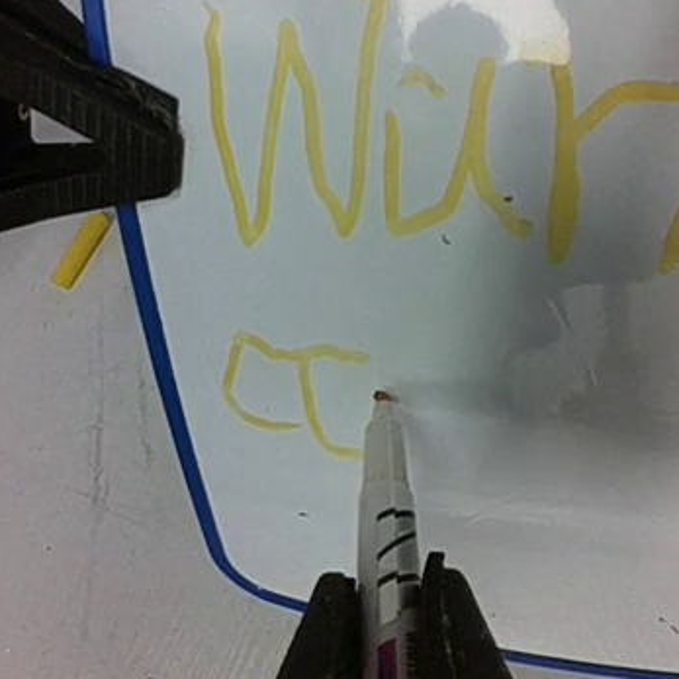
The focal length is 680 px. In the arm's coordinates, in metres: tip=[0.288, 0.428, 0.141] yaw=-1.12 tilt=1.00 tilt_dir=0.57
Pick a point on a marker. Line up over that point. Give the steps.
Marker: pixel (390, 574)
Spot straight below the gripper: (475, 605)
Error right in the image ≈ -0.001 m
Error up in the image ≈ 0.003 m
Image right, in the arm's axes = (cos(yaw), sin(yaw)) = (cos(-1.12), sin(-1.12)) = (0.436, -0.900)
Image up, in the arm's axes = (-sin(yaw), cos(yaw)) = (0.900, 0.436)
Move = error right * image right + error up * image up = -0.001 * (0.436, -0.900) + 0.003 * (0.900, 0.436) = (0.002, 0.002) m
New position = tip + move = (0.288, 0.428) + (0.002, 0.002) = (0.290, 0.430) m
Length of the move = sqrt(0.002^2 + 0.002^2) = 0.003 m
Lined up to begin with (within 0.02 m)? 0.003 < 0.02, so yes
